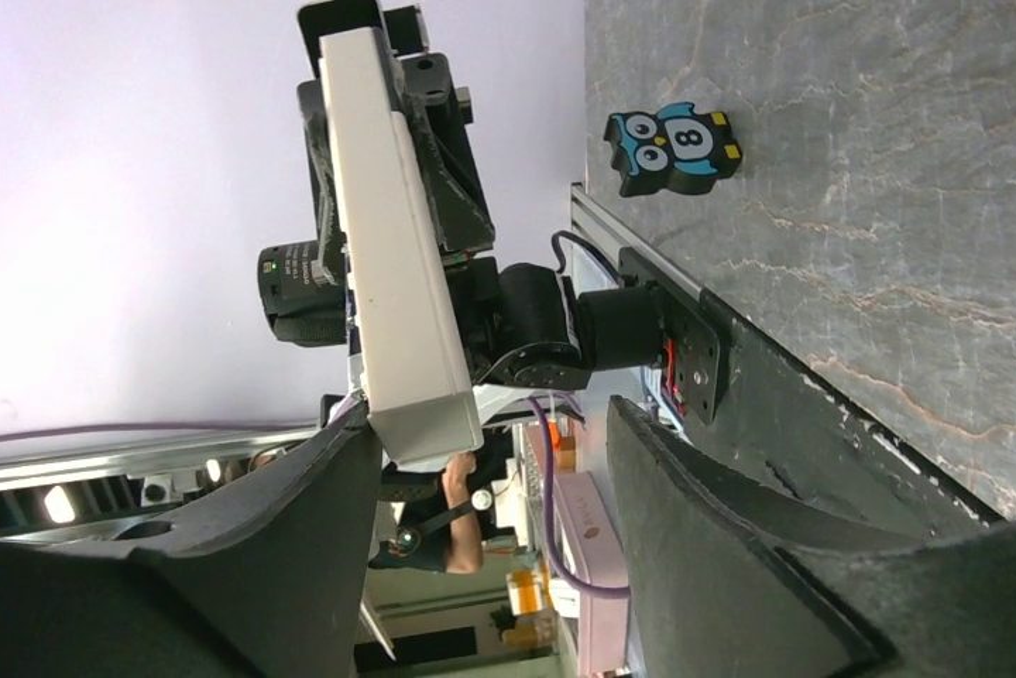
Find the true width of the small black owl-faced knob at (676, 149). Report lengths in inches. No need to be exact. Somewhere near 3 in.
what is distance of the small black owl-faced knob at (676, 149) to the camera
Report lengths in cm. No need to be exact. It's about 34 cm away.
